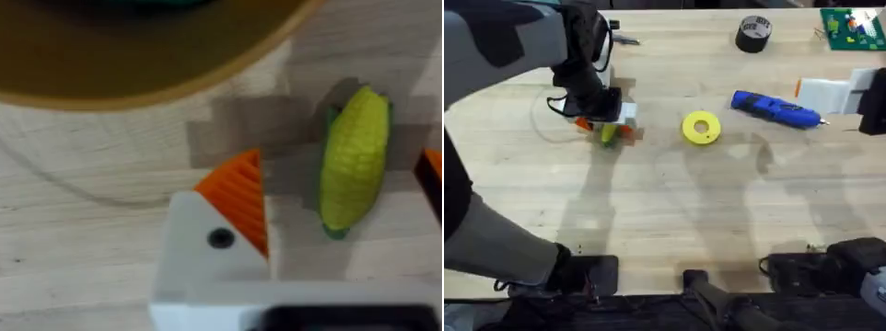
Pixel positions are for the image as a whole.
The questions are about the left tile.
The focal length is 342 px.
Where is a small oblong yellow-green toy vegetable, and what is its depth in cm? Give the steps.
Position in the image: (354, 160)
Edge pixels: (322, 157), (384, 167)
Span in the image = √((384 − 322)² + (167 − 157)²) = 63 px
Actual span ≈ 3.1 cm
Distance = focal length × actual span / span in the image = 342 × 3.1 / 63 = 16.8 cm
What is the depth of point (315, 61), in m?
0.174
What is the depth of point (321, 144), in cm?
19.6
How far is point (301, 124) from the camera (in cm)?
19.0
